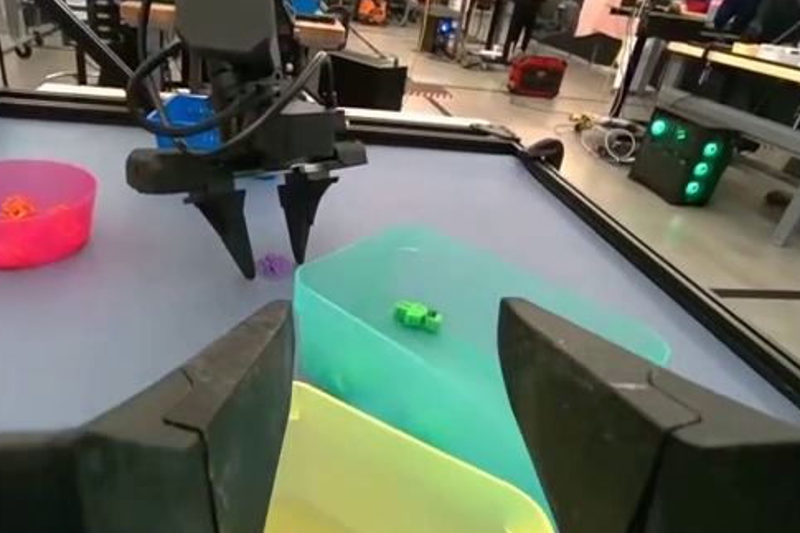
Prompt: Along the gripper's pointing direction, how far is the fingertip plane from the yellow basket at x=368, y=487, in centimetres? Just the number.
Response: 8.3

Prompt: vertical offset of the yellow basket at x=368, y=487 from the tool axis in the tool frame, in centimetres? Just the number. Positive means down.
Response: 12.5

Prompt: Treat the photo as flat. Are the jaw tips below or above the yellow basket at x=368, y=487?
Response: above

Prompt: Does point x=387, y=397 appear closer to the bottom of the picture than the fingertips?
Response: yes

